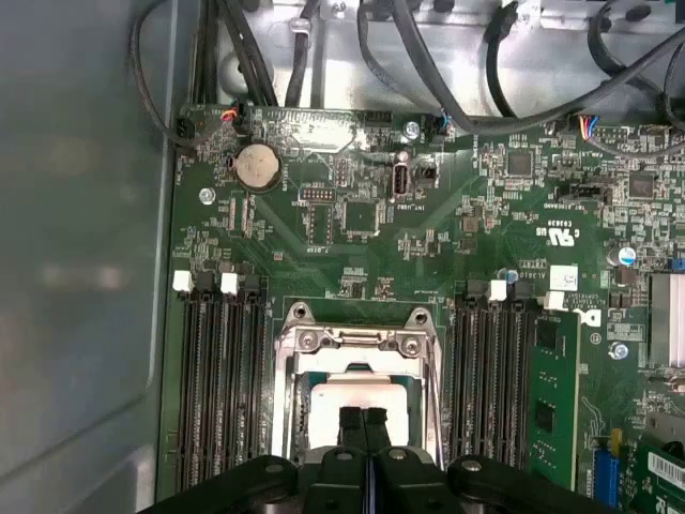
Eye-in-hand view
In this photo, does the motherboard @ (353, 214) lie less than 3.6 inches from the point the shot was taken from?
No
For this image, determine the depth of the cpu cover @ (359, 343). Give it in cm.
Approximately 19.1 centimetres
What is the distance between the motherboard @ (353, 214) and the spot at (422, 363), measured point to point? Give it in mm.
Approximately 74 millimetres
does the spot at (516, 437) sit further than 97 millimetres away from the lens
Yes
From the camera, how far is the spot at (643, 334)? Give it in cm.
Approximately 19.5 centimetres
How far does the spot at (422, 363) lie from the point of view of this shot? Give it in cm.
Approximately 19.0 centimetres
